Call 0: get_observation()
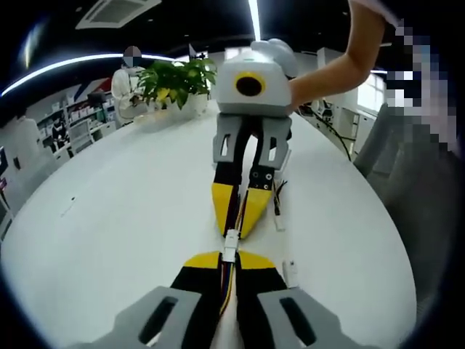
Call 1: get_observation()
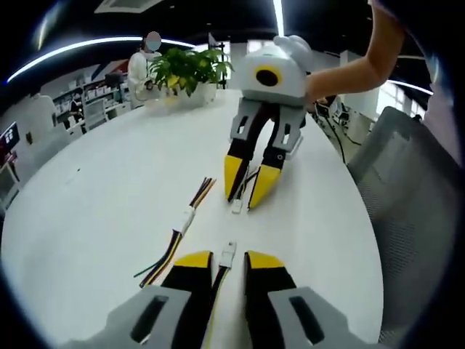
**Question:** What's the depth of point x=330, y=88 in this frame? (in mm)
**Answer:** 187

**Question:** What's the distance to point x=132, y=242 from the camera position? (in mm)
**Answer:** 125

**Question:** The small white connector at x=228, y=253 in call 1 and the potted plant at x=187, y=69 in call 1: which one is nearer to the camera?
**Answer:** small white connector

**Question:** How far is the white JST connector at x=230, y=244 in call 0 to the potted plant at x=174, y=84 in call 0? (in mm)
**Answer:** 617

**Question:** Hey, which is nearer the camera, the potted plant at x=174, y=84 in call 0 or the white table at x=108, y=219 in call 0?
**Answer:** white table

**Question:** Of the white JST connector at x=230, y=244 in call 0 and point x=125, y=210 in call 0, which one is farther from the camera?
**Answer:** point x=125, y=210 in call 0

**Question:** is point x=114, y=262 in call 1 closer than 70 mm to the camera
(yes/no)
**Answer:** no

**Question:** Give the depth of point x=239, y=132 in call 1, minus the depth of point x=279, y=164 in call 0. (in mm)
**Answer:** 34

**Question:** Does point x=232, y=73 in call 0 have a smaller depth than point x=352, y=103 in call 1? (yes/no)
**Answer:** yes

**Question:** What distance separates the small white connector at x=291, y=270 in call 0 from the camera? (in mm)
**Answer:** 107

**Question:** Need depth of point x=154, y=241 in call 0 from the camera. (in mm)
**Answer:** 138

